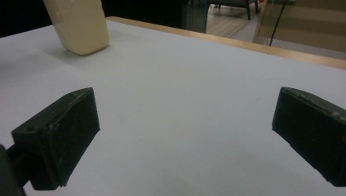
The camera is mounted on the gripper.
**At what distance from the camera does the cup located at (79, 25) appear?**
331 millimetres

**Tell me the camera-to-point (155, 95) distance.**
260 millimetres

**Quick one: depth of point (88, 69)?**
326 millimetres

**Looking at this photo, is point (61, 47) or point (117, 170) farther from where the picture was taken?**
point (61, 47)

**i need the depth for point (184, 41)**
421 millimetres

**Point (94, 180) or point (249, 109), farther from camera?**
point (249, 109)

